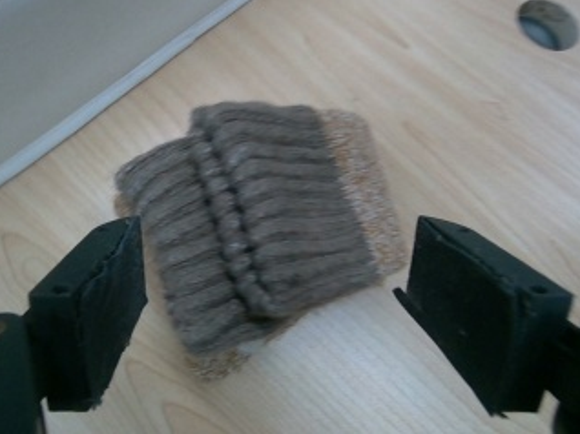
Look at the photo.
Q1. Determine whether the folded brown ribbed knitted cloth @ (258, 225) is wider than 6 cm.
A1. yes

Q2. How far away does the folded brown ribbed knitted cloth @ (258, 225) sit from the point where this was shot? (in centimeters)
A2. 14.0

